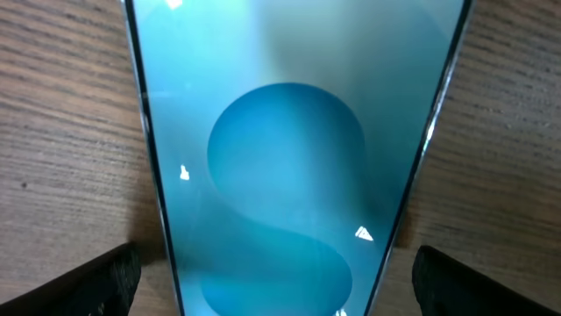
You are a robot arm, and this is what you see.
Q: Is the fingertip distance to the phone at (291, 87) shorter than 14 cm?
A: yes
